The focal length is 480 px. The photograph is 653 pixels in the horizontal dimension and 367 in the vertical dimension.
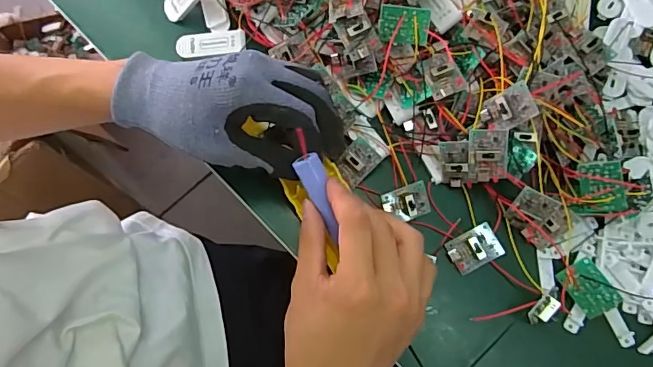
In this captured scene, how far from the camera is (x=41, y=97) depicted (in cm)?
33.7

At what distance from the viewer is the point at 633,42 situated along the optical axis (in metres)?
0.379

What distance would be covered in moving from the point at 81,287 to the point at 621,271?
42.2 cm

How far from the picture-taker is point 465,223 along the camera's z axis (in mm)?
352

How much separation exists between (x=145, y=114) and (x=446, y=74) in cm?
21.4

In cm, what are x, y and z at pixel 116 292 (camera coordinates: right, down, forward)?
(-18.6, 9.7, 42.2)

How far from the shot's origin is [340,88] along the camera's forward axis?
0.380 meters

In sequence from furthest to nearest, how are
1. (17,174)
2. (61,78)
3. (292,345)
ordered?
1. (17,174)
2. (61,78)
3. (292,345)

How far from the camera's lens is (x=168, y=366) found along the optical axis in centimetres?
40.8

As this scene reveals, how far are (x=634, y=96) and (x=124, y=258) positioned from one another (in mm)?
451

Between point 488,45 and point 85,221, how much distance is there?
35.6 centimetres

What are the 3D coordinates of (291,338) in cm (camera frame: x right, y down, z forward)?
(-2.1, 9.5, 29.2)

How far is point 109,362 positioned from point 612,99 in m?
0.444

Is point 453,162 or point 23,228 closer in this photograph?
point 453,162

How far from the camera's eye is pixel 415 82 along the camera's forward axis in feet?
1.181

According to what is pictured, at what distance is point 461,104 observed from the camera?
0.349m

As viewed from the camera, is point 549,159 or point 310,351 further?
point 549,159

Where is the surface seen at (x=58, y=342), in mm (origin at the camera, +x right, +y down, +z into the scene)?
(-209, 124, 371)

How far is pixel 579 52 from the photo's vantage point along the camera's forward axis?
356mm

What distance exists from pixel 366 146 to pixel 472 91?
87mm

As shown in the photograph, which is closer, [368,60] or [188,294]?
[368,60]

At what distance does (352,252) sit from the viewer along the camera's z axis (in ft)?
0.894

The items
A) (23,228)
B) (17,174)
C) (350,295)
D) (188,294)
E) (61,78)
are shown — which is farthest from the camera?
(17,174)
